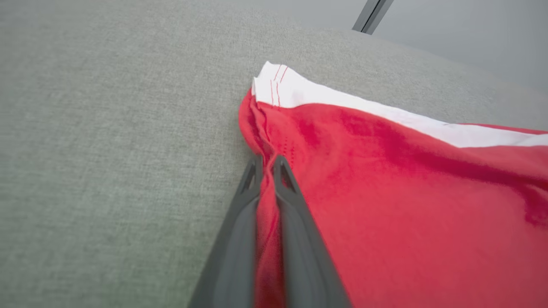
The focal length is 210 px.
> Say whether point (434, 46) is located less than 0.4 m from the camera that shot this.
nope
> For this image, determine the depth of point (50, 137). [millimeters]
It's about 113 mm away.
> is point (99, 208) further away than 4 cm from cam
yep
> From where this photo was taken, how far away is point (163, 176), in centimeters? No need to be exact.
Its depth is about 11 cm.
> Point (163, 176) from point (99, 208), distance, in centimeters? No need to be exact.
The distance is about 3 cm.
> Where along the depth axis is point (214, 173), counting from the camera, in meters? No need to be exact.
Approximately 0.12 m.
